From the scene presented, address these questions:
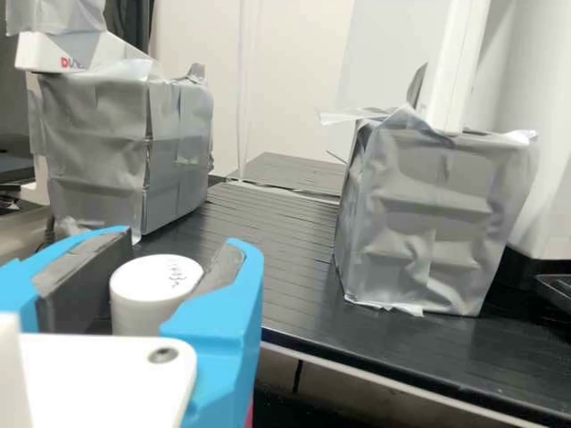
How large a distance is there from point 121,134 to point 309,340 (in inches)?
7.48

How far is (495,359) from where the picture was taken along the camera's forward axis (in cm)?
21.1

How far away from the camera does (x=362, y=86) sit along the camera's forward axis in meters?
0.425

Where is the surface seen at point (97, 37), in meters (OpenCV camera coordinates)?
(-0.146, -0.135, 0.300)

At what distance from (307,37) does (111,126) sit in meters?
0.890

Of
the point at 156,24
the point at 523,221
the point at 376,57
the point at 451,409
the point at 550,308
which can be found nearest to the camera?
the point at 451,409

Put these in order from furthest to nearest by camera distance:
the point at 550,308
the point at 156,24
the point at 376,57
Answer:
the point at 156,24, the point at 376,57, the point at 550,308

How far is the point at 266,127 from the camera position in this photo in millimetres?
1142

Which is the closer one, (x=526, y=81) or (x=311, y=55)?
(x=526, y=81)

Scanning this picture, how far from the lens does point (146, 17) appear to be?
3.562 ft

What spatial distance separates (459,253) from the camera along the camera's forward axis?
0.782ft

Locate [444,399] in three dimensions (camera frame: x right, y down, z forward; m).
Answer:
(0.075, 0.091, 0.191)

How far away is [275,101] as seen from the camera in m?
1.114

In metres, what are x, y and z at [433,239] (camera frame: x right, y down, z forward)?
(0.087, 0.016, 0.236)

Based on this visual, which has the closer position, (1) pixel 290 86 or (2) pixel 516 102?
(2) pixel 516 102

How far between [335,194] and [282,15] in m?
0.752

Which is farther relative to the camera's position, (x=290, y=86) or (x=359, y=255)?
(x=290, y=86)

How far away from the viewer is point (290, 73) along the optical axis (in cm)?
108.2

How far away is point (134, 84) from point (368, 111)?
0.166m

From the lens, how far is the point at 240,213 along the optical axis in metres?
0.383

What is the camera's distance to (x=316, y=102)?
3.558 feet

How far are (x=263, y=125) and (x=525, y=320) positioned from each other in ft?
3.191

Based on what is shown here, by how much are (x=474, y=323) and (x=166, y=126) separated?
9.88 inches
